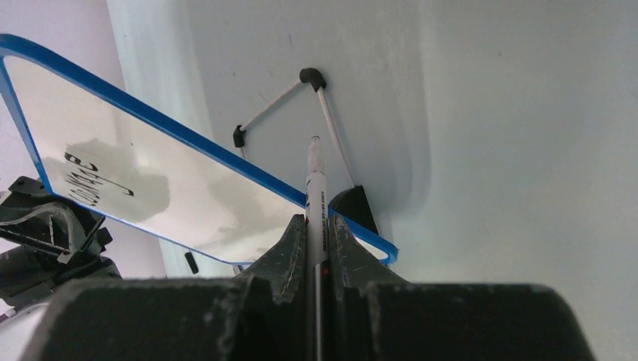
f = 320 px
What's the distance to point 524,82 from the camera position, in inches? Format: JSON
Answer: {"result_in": 5.7}
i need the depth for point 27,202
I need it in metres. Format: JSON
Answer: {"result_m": 0.382}
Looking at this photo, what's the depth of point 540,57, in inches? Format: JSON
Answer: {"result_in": 5.5}
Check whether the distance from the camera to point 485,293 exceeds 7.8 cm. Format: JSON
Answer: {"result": false}
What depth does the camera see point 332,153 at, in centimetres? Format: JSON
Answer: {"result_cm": 25.4}
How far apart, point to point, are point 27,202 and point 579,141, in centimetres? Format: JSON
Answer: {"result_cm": 52.4}
